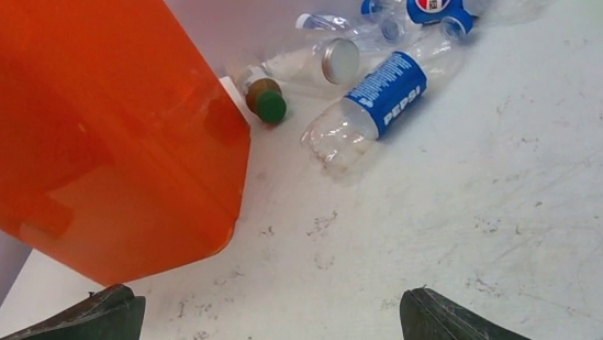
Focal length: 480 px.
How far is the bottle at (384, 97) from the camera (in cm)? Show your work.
Actual span ~ 5.3 cm
Edges: (366, 77), (400, 115)
Apparent span = sqrt((400 - 366)**2 + (115 - 77)**2) = 51 px
Distance = focal length * actual span / apparent span = 480 * 5.3 / 51 = 49.9 cm
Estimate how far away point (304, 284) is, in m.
0.466
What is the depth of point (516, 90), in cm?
46.3
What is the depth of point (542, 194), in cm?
38.8
